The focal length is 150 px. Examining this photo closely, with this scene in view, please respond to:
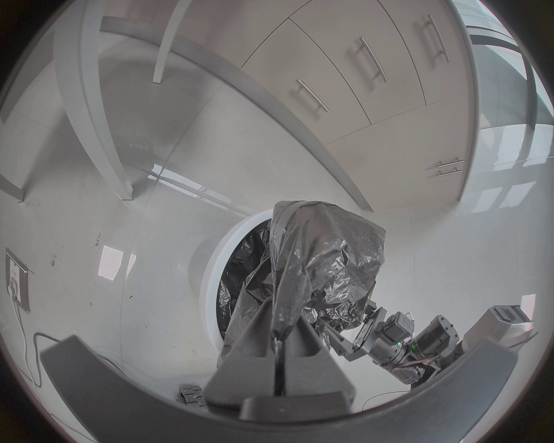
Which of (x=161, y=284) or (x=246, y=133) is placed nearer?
(x=161, y=284)

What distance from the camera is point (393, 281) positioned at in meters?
0.802

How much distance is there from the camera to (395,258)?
0.848m

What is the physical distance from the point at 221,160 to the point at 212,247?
249 mm

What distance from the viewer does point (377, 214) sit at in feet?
3.452

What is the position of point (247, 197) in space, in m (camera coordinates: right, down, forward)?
(-0.090, -0.073, 0.448)

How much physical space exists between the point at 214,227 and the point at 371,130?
654 millimetres

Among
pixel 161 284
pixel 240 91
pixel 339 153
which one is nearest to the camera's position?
pixel 161 284

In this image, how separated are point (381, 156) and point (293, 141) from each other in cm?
42.1

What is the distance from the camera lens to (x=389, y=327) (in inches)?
5.95

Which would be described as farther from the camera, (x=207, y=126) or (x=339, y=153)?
(x=339, y=153)

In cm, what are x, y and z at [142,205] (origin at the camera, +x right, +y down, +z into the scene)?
(-29.4, -3.6, 25.9)

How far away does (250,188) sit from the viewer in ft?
1.512

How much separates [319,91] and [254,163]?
332mm

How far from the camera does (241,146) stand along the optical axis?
0.455 meters

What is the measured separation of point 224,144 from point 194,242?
305 mm

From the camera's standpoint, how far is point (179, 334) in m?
0.263

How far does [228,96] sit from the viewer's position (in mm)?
433

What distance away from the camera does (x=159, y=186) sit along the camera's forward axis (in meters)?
0.286

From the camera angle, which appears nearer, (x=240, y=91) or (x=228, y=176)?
(x=228, y=176)

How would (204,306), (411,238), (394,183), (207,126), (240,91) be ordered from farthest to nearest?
(411,238), (394,183), (240,91), (207,126), (204,306)

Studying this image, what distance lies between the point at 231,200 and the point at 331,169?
0.661 m

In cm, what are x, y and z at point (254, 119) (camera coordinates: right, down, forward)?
(-8.7, -39.6, 50.4)
